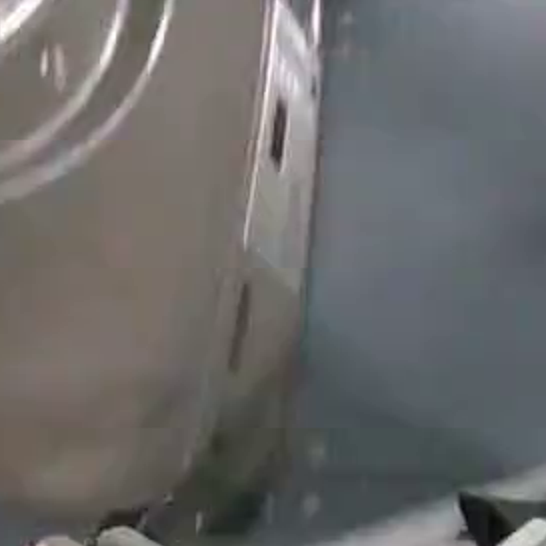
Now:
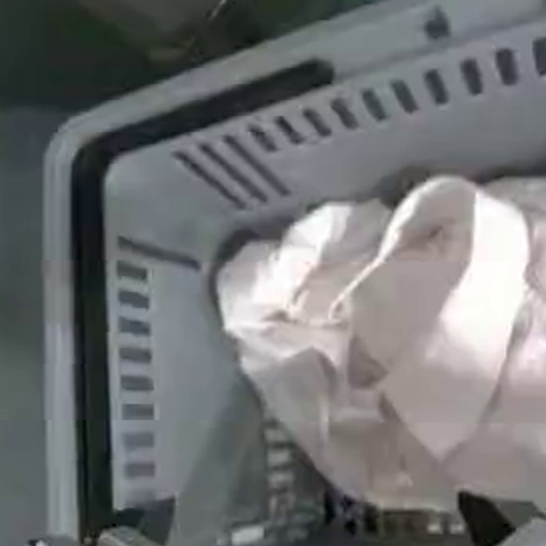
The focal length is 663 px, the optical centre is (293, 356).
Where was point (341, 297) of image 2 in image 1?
out of view
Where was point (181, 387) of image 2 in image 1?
out of view
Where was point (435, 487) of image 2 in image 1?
out of view
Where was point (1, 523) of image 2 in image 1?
out of view
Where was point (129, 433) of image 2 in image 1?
out of view
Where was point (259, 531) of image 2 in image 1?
out of view
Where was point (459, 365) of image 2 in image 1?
out of view
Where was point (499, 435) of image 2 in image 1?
out of view
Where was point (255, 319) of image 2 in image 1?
out of view
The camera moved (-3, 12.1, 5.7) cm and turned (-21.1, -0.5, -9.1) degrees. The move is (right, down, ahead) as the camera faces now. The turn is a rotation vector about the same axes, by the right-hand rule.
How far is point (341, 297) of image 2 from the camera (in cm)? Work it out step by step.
Same point in image 1: out of view, so can't triangulate
Depth ≈ 38.8 cm
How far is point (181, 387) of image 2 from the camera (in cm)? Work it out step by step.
Same point in image 1: out of view, so can't triangulate
Depth ≈ 39.8 cm
